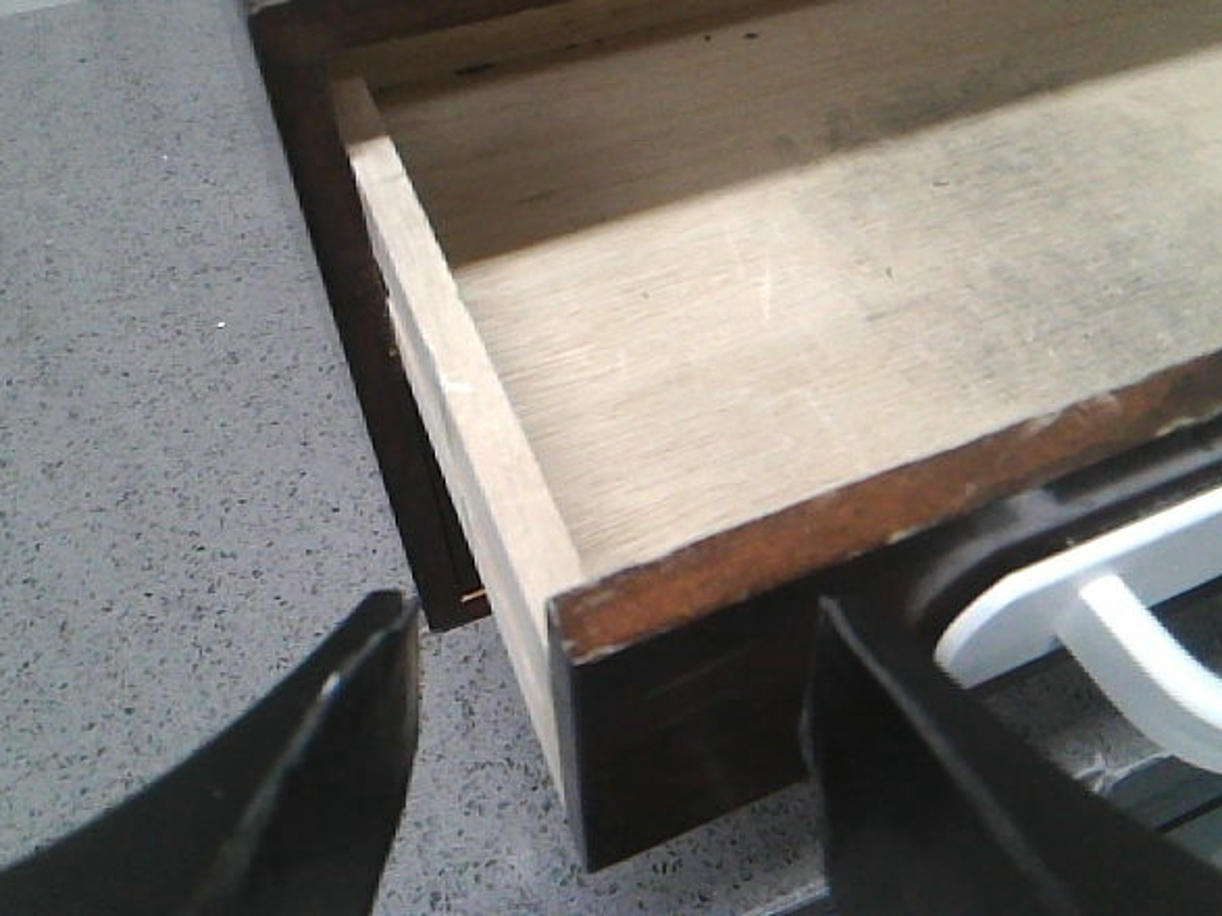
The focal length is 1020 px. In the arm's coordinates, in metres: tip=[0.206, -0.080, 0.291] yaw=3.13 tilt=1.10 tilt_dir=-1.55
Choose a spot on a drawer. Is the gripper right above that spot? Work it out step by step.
Drawer: pixel (794, 255)
Where the gripper would land: (613, 666)
Error right in the image ≈ 0.042 m
Error up in the image ≈ 0.143 m
Image right, in the arm's axes = (cos(yaw), sin(yaw)) = (cos(3.13), sin(3.13)) = (-1.000, 0.012)
Image up, in the arm's axes = (-sin(yaw), cos(yaw)) = (-0.012, -1.000)
Move = error right · image right + error up · image up = 0.042 · (-1.000, 0.012) + 0.143 · (-0.012, -1.000) = (-0.044, -0.142) m
Target = tip + move = (0.206, -0.080) + (-0.044, -0.142) = (0.162, -0.222) m
Distance to move = √((-0.044)² + (-0.142)²) = 0.149 m
Lined up (within 0.02 m)? 0.149 ≥ 0.02, so no
